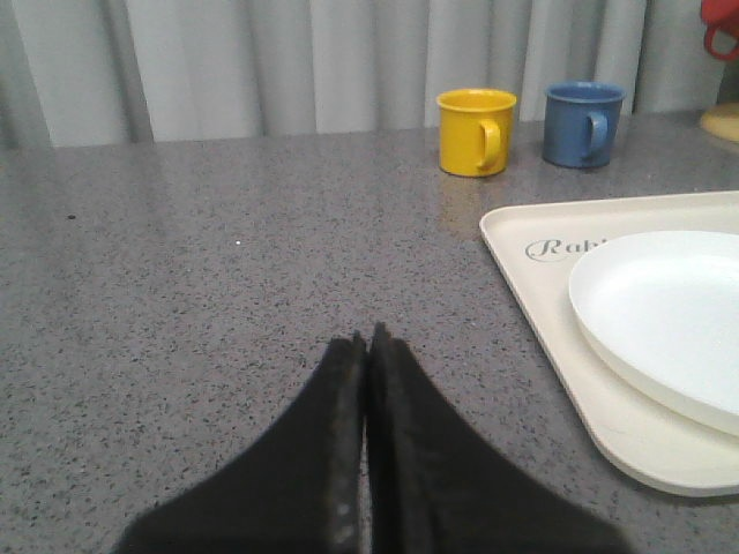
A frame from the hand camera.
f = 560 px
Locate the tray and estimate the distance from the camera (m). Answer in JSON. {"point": [525, 276], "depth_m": 0.39}
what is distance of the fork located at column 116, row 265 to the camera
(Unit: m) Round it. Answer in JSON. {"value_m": null}
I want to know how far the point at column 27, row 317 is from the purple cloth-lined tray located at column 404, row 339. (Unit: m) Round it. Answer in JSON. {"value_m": null}
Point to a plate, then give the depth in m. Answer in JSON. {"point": [664, 317], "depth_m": 0.34}
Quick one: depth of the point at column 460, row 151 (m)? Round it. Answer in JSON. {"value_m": 0.55}
